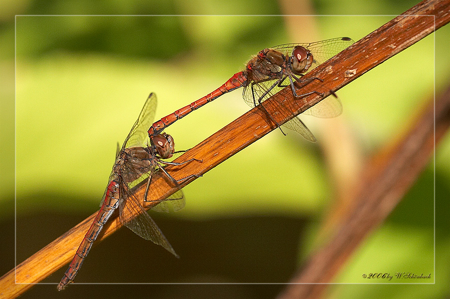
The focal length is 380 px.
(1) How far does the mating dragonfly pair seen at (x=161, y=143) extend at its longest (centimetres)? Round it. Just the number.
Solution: 8
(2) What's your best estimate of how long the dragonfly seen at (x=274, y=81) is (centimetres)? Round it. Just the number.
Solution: 5
